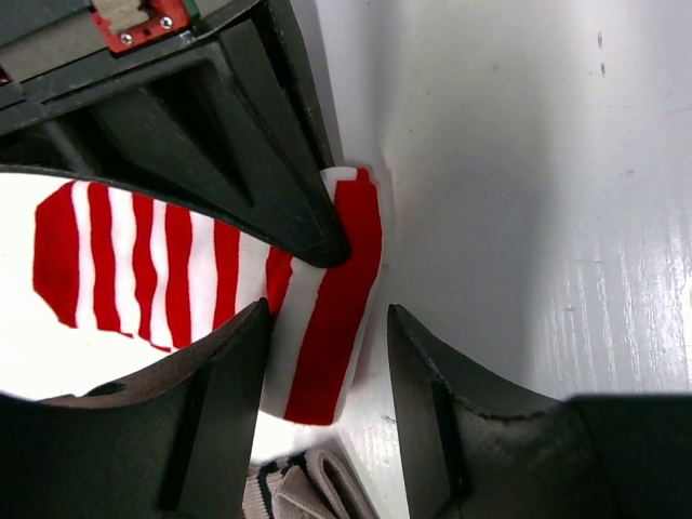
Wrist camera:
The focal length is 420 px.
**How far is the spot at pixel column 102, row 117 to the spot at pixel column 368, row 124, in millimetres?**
About 84 millimetres, straight-line.

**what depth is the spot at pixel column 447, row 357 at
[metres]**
Roughly 0.096 metres from the viewpoint.

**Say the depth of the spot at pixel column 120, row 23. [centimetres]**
It's roughly 7.8 centimetres from the lens.

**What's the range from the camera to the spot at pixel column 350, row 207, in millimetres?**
Somewhere near 140 millimetres.

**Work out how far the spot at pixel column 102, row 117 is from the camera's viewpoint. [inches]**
Somewhere near 4.5 inches.

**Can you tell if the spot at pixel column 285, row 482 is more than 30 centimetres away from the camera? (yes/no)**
no

